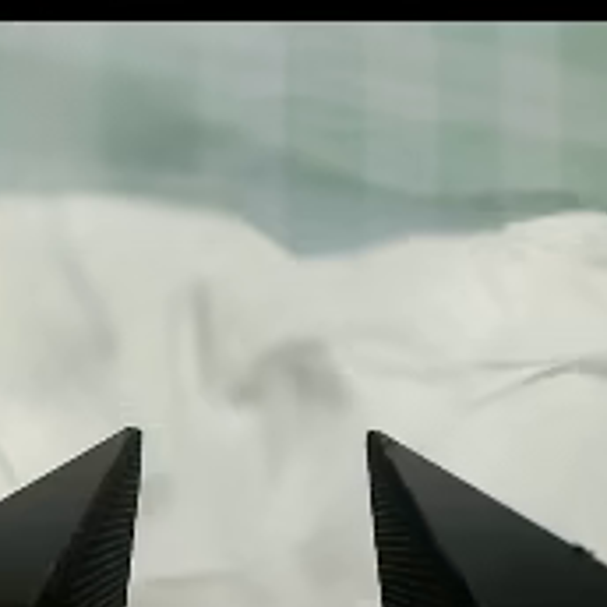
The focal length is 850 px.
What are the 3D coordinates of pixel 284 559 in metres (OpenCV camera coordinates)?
(-0.008, 0.104, 0.342)

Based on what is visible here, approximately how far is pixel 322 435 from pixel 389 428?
34 millimetres

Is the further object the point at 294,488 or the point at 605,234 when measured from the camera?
the point at 605,234

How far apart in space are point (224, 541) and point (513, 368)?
0.166m

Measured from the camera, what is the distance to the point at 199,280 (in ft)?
1.094

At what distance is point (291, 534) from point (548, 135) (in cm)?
23.7

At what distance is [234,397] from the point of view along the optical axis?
33.7 cm

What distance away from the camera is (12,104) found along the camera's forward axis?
304 millimetres

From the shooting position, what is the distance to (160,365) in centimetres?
32.2

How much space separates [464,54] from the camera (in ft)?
1.346

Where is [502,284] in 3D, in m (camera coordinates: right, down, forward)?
(0.095, -0.009, 0.410)

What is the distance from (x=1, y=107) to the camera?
30.2 centimetres

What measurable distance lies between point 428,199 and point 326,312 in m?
0.077

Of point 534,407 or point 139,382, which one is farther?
point 534,407

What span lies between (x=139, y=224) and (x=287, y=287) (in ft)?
0.222

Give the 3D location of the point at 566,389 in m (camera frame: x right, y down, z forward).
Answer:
(0.131, 0.043, 0.426)

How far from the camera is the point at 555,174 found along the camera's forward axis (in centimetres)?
43.3

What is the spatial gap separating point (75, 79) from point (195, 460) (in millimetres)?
152

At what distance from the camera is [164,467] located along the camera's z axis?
1.050 ft

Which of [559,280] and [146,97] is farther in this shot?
[559,280]

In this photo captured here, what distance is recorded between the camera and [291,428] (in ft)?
1.143
